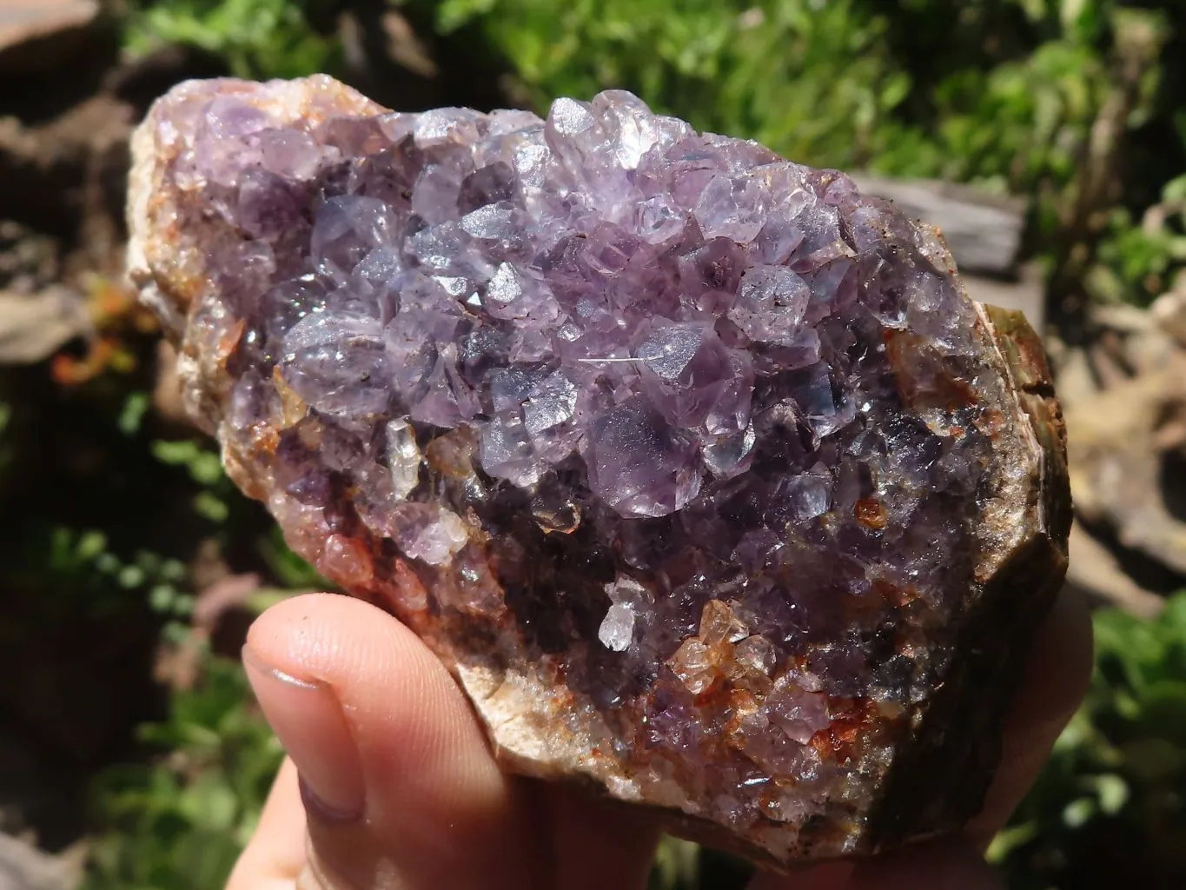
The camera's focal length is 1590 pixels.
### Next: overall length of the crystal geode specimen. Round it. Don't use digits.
Nine centimetres

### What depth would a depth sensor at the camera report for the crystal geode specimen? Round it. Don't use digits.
Thirteen centimetres

